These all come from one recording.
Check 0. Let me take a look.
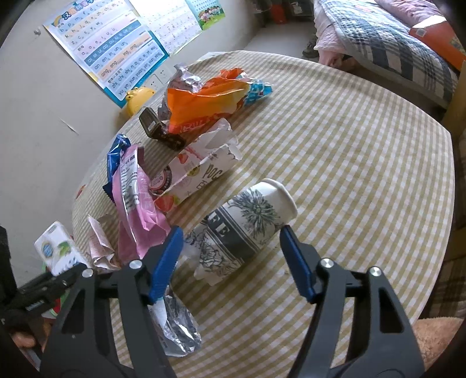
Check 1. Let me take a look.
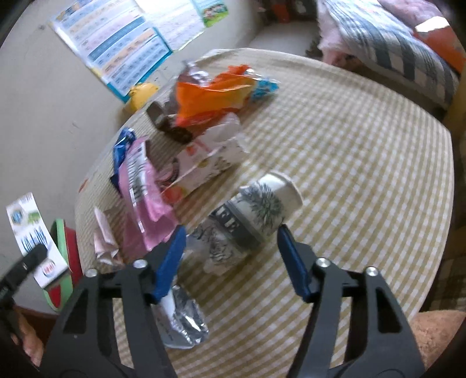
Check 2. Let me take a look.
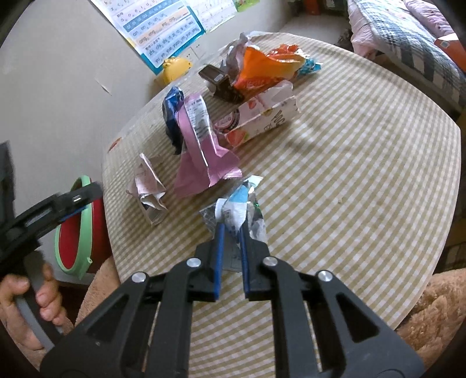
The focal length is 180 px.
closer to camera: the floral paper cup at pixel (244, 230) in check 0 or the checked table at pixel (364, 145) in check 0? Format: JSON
{"answer": "floral paper cup"}
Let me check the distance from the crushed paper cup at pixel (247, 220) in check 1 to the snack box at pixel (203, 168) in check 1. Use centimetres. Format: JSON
{"answer_cm": 6.8}
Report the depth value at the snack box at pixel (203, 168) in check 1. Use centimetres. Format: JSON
{"answer_cm": 15.9}
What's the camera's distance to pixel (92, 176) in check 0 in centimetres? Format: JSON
{"answer_cm": 31.2}
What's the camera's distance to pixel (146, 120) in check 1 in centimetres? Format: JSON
{"answer_cm": 30.6}
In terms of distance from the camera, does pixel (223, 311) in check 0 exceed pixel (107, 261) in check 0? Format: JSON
{"answer": false}
